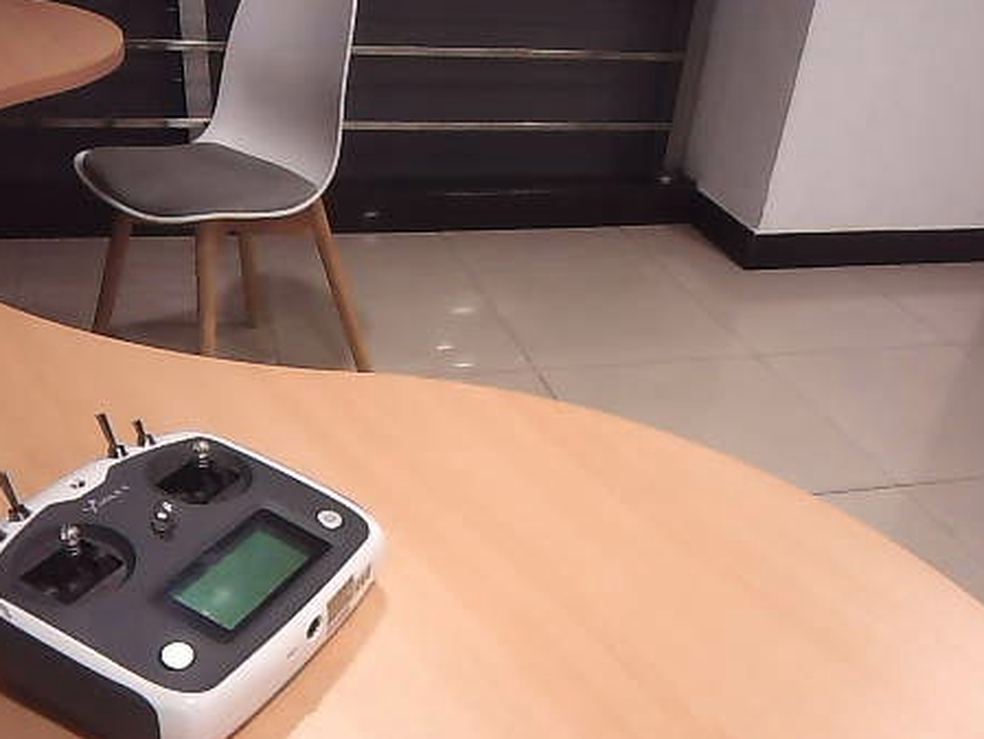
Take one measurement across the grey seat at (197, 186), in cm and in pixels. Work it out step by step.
Physical size ≈ 45.3 cm
Opposite edges: (93, 190), (328, 182)
Size in the image = √((328 - 93)² + (190 - 182)²) = 235 px
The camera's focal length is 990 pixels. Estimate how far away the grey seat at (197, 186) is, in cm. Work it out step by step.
Distance = focal length × physical size / size in the image = 990 × 45.3 / 235 = 190.8 cm
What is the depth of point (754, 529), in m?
0.612
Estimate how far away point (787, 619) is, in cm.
54.6
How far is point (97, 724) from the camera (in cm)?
43.1
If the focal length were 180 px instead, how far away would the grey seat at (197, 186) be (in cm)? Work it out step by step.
Distance = focal length × physical size / size in the image = 180 × 45.3 / 235 = 34.7 cm
